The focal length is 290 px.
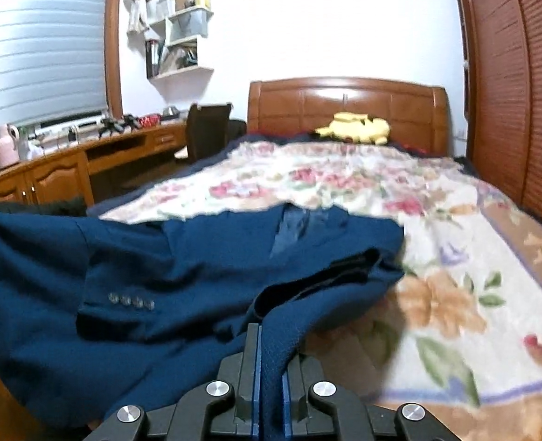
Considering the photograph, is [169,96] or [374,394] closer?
[374,394]

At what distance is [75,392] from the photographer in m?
0.134

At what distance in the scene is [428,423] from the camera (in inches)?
2.09

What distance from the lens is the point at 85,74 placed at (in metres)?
1.731

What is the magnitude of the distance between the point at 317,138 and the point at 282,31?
1.002 meters

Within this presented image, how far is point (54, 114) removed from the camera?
154.5cm

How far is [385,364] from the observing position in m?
0.236

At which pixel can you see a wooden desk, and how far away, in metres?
(52, 174), 1.096 metres

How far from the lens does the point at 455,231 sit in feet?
1.778

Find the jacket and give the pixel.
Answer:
[159, 278]

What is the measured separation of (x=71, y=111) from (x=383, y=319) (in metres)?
2.298

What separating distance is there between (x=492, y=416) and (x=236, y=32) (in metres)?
2.499

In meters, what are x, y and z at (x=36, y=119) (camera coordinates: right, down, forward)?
(-1.547, -0.748, 1.406)

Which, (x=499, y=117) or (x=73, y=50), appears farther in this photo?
(x=73, y=50)

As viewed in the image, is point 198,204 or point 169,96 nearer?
point 198,204

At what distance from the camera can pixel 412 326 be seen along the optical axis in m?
0.290

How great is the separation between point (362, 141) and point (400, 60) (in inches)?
33.46

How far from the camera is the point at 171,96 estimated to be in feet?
7.196

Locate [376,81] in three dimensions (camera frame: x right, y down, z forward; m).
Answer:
(0.703, -0.958, 1.733)
